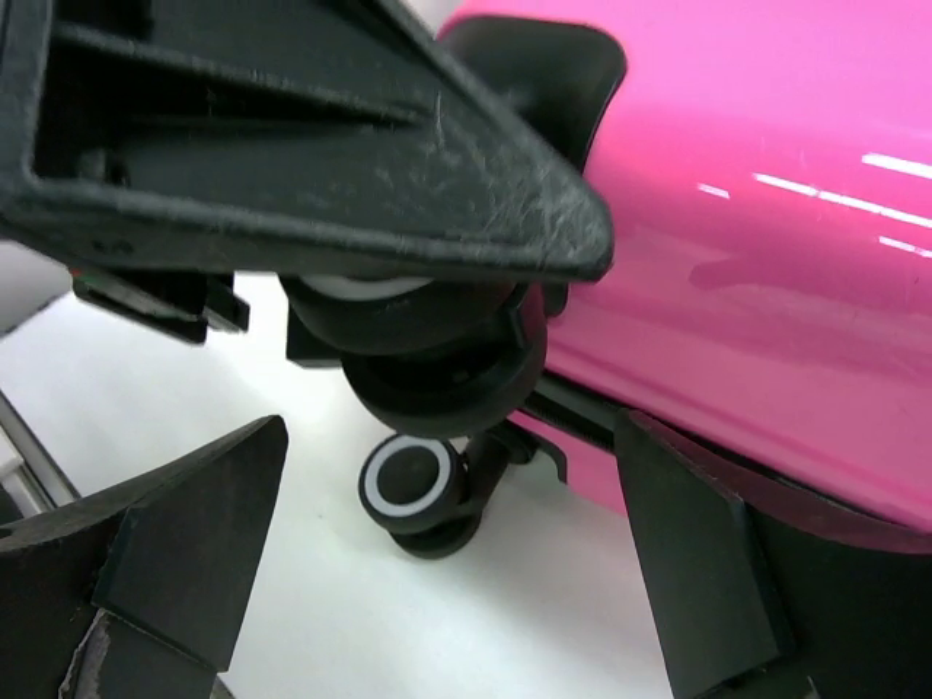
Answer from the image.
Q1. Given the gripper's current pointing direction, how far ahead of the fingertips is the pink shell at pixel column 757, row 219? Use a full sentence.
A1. Looking down the gripper's axis, the fingertips are behind the pink shell at pixel column 757, row 219 by 2.8 centimeters.

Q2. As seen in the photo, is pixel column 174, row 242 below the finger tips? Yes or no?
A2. No.

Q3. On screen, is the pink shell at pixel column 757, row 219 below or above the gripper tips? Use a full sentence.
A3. The pink shell at pixel column 757, row 219 appears above the gripper tips in the image.

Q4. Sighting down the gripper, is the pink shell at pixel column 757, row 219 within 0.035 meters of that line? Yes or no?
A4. No.

